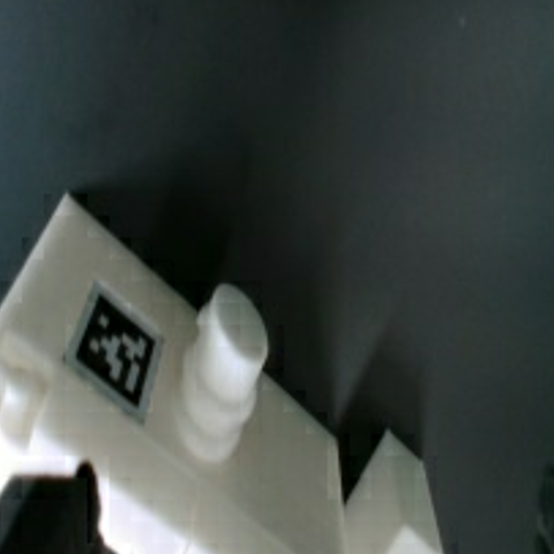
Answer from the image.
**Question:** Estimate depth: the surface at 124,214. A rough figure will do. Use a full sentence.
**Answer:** The distance from the camera to the surface at 124,214 comes out to 16 cm.

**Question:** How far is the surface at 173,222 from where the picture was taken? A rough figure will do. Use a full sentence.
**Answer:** The surface at 173,222 lies at roughly 16 cm from the camera.

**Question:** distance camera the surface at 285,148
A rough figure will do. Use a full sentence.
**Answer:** From the viewpoint of this photo, the surface at 285,148 is 15 cm away.

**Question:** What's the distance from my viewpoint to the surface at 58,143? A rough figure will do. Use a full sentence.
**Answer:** The photo places the surface at 58,143 at a depth of 15 cm.

